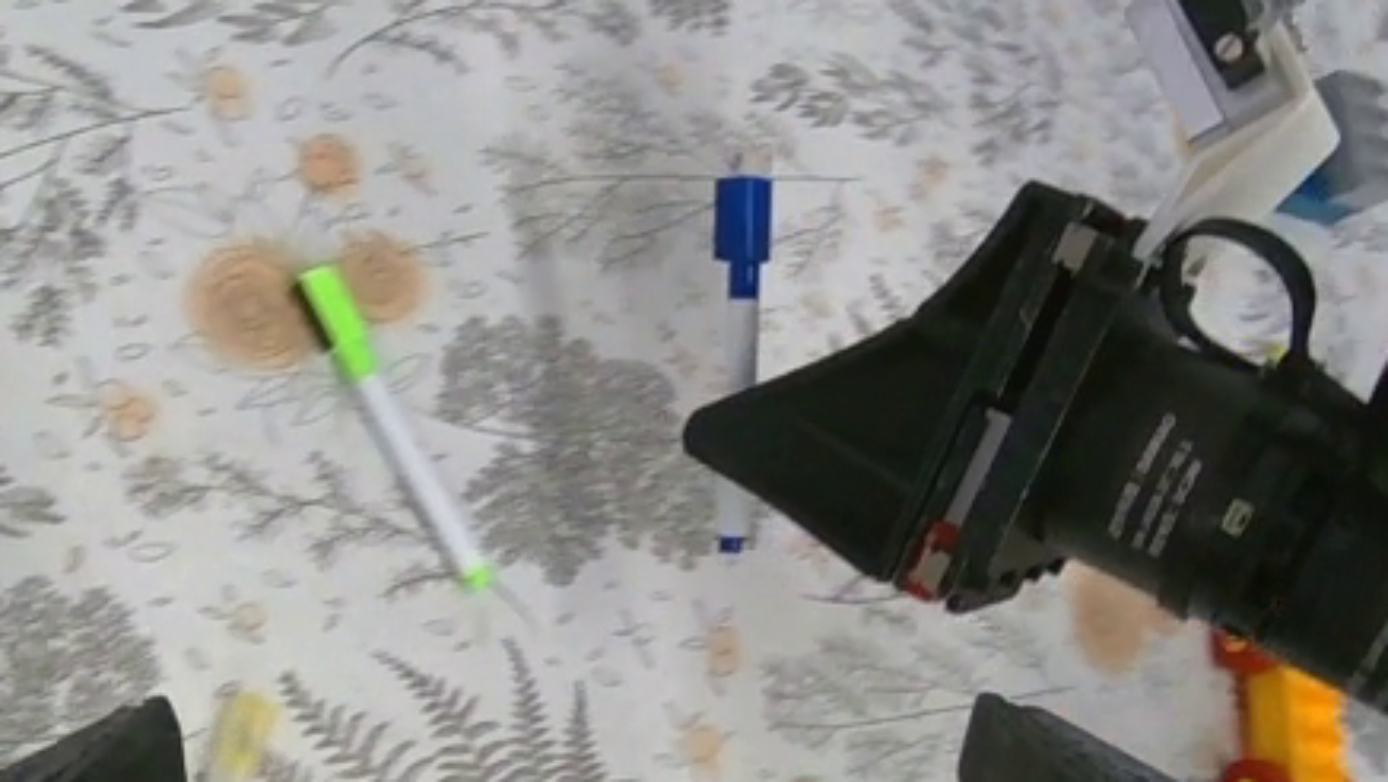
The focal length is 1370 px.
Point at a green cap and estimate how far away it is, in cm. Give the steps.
Position in the image: (325, 287)
Edges: (313, 268), (366, 373)
Apparent size = sqrt((366 - 313)**2 + (373 - 268)**2) = 118 px
Actual size ~ 3.4 cm
Depth = focal length * actual size / apparent size = 1370 * 3.4 / 118 = 39.5 cm
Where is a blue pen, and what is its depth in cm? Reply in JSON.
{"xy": [744, 344], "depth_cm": 42.2}
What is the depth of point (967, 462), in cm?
32.1
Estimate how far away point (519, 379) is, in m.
0.448
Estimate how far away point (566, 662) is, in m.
0.436
